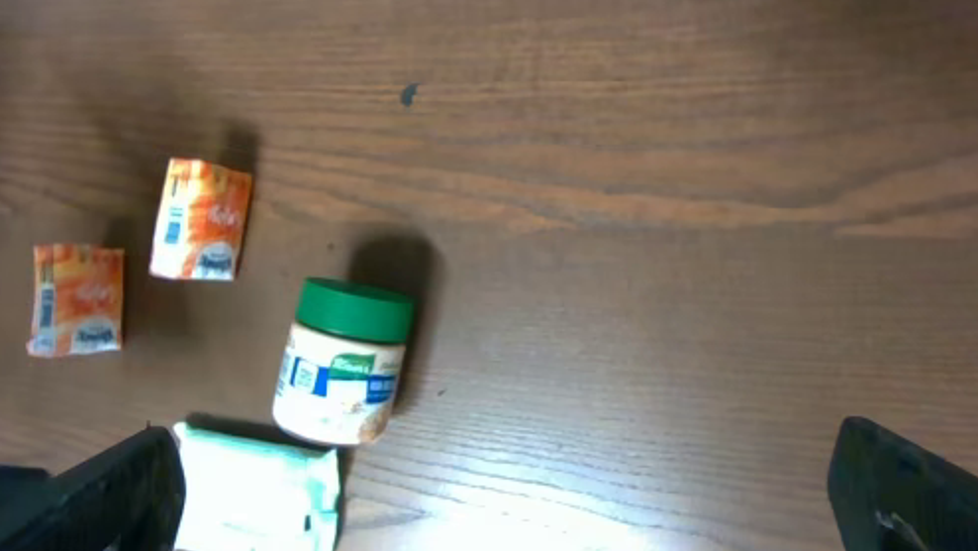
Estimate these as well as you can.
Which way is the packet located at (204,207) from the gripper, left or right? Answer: left
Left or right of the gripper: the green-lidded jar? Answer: left
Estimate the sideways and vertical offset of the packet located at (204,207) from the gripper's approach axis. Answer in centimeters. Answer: 18.5 to the left, 7.5 down
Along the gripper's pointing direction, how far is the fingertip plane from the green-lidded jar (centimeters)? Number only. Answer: 22.9
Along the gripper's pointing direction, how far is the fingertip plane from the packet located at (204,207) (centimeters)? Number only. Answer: 30.4
